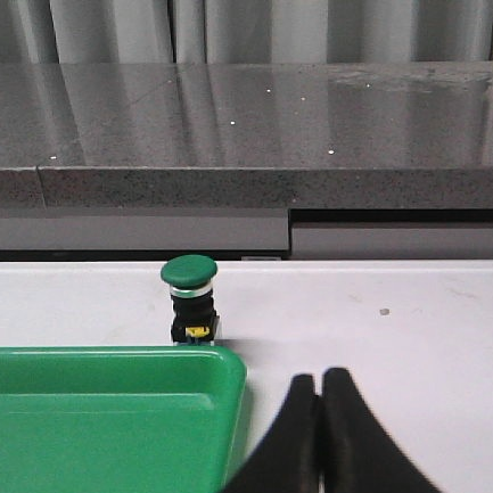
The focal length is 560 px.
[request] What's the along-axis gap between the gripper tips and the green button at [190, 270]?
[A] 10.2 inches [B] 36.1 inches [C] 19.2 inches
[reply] [A] 10.2 inches
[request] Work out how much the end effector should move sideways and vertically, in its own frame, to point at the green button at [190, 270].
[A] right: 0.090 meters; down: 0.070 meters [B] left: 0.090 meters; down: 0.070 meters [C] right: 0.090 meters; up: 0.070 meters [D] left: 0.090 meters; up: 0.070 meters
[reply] [B] left: 0.090 meters; down: 0.070 meters
